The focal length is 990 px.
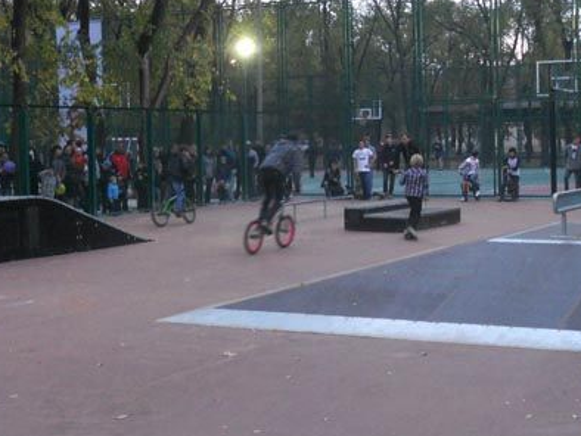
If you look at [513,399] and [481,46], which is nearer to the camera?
[513,399]

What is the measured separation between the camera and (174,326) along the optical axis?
31.2ft

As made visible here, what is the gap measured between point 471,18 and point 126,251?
30.3 meters

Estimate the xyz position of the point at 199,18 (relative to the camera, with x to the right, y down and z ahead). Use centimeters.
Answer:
(-233, -515, 2530)

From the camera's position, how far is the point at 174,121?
26.9m

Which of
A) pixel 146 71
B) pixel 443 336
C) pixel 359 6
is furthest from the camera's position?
pixel 359 6

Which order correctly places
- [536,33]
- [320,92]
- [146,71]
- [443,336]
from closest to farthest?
[443,336] < [146,71] < [320,92] < [536,33]

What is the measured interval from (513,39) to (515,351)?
95.7 feet

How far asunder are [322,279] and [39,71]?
44.0 ft

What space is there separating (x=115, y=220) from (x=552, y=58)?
71.0ft

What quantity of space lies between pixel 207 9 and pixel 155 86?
3.16m

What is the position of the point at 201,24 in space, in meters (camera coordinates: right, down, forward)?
(-2.40, -5.23, 26.51)

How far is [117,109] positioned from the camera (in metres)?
23.5

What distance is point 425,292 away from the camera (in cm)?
1085

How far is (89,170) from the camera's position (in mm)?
22629

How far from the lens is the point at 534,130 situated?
35045 millimetres

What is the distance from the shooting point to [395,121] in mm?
32406

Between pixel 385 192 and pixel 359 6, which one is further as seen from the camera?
pixel 359 6

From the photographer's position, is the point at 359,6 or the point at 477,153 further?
the point at 359,6

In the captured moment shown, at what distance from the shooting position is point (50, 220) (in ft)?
51.1

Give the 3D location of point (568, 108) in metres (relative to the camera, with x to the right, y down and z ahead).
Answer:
(8.28, -3.27, 29.16)

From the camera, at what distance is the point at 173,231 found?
62.7 feet

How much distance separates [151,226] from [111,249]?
438 cm
